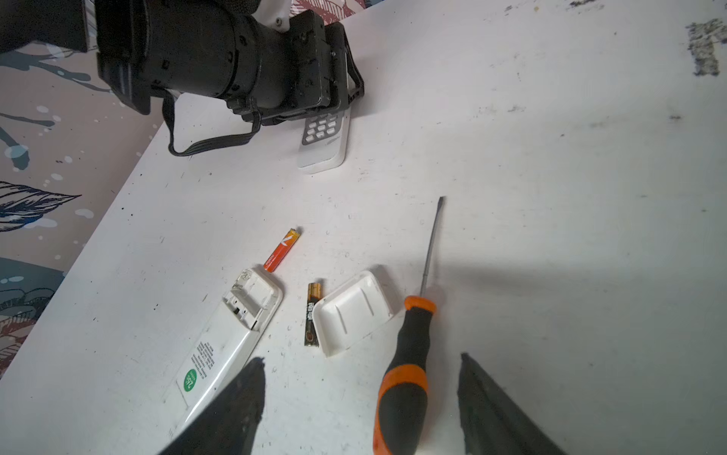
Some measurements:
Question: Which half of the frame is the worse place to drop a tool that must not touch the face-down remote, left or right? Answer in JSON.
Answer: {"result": "left"}

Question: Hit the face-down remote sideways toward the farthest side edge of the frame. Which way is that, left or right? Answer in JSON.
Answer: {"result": "right"}

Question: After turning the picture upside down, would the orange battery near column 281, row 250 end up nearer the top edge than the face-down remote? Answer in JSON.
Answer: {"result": "no"}

